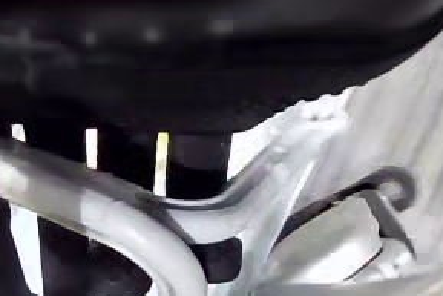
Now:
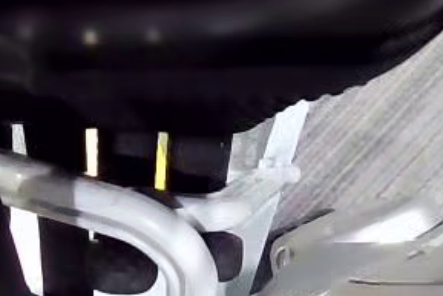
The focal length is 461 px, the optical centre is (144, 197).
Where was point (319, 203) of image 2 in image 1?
hidden
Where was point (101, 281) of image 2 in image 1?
on the gripper
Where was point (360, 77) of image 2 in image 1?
on the gripper
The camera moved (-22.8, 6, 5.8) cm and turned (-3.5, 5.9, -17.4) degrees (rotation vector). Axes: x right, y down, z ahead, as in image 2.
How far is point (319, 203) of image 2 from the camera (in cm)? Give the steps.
In image 1: hidden, so can't triangulate
Depth by eye ≈ 62.1 cm
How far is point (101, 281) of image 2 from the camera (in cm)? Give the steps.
In image 1: it moves with the camera, so can't triangulate
Depth by eye ≈ 9.8 cm
